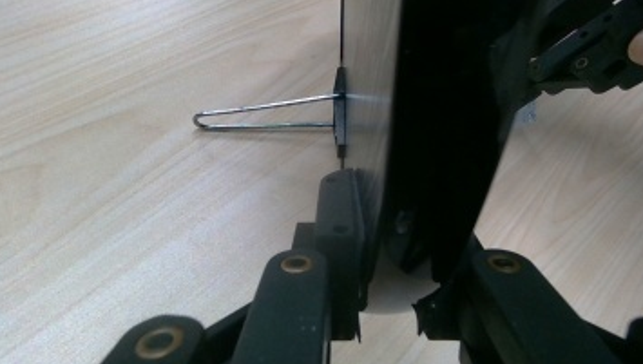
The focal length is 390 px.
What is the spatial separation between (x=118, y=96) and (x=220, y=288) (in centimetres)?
10.9

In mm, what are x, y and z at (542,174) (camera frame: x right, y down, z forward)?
(133, -4, 229)

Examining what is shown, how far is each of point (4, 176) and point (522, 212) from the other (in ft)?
0.829

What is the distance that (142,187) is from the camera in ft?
0.599

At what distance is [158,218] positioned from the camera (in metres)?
0.178

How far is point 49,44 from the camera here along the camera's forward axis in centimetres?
20.3

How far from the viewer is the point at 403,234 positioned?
61 mm

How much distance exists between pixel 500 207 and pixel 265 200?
0.423 feet

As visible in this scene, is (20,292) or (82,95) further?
(82,95)

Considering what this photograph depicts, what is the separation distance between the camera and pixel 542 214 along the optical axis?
21.7cm

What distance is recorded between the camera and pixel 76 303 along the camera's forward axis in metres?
0.159

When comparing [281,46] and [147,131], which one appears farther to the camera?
[281,46]

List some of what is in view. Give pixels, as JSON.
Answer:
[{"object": "thin wire stand", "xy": [267, 118]}]

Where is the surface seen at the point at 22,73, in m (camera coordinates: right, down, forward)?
(-0.143, -0.052, 0.194)

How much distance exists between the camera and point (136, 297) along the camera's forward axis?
0.538ft

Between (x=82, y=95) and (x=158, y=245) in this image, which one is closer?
(x=158, y=245)

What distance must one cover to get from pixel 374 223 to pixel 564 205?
8.13 inches

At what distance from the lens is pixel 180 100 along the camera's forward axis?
20.4 cm
